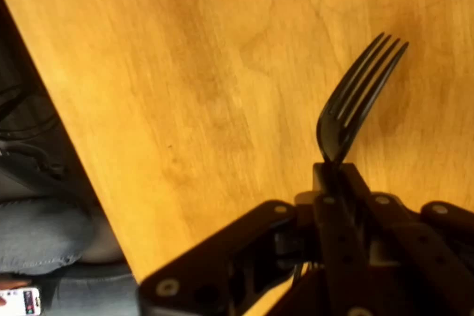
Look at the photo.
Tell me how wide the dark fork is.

20 mm

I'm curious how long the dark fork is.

66 mm

